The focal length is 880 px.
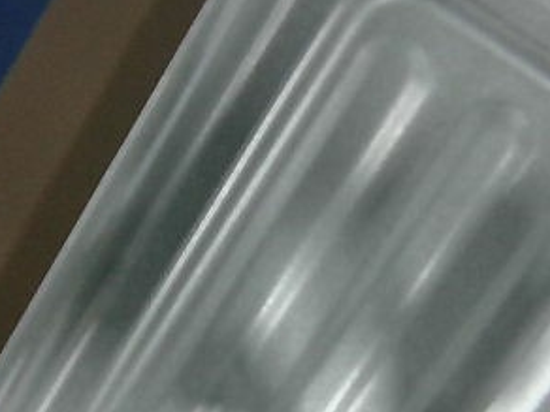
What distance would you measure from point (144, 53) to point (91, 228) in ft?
0.10

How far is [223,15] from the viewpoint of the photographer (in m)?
0.13

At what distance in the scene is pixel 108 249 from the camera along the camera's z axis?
0.15 metres

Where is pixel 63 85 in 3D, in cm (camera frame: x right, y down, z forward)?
(-3.5, -2.0, 14.8)

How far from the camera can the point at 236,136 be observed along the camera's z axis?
0.15 m

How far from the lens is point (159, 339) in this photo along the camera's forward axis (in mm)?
155

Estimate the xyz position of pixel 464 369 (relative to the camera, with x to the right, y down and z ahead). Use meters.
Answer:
(0.033, 0.029, 0.152)

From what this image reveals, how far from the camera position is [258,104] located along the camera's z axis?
0.14m

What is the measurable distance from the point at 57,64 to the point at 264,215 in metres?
0.04

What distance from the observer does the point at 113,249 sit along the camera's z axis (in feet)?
0.49

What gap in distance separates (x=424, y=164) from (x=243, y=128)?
0.03 metres

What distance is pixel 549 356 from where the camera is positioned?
150 mm

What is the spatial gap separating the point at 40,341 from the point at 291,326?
4.4 cm

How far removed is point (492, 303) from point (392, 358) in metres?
0.02

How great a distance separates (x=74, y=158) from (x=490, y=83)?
0.07 meters

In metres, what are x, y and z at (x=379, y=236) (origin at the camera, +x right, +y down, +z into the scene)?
(0.018, 0.005, 0.148)

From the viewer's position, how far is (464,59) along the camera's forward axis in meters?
0.14

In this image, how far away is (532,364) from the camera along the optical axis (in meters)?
0.15
